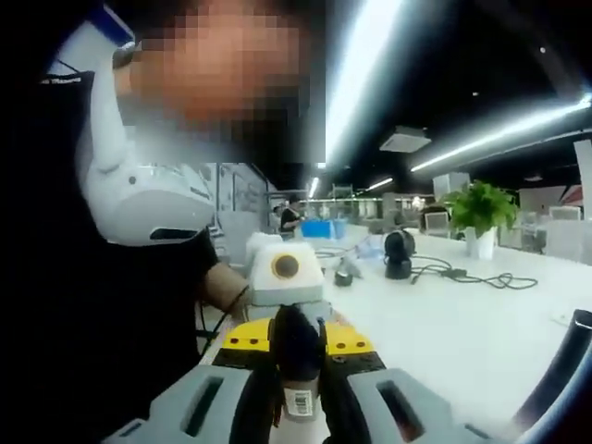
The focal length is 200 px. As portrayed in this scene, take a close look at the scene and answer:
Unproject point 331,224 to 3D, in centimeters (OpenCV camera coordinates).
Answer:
(21.1, -2.3, 155.5)

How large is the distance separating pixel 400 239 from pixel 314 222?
1046 mm

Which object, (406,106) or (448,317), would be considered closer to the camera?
(448,317)

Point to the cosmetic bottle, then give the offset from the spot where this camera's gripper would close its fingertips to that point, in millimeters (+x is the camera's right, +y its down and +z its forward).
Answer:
(298, 370), offset (-15, 19, -46)

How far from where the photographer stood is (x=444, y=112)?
7.226 ft

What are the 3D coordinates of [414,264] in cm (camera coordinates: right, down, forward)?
(40.4, 13.6, 63.5)

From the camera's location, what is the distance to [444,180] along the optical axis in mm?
3701

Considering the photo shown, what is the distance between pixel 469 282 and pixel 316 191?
539.4 centimetres

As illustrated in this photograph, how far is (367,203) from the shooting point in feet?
17.959

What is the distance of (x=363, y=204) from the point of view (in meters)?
5.503

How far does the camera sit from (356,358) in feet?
0.216

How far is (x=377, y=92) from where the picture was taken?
2.189 meters

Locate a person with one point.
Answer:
(290,215)

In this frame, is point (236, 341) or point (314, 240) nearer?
point (236, 341)

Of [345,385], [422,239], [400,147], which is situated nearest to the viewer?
[345,385]

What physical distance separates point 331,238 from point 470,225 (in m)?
1.068

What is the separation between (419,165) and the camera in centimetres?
411.0

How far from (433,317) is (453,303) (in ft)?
0.264

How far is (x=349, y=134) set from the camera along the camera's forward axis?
3.622m

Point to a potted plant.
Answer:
[479,211]
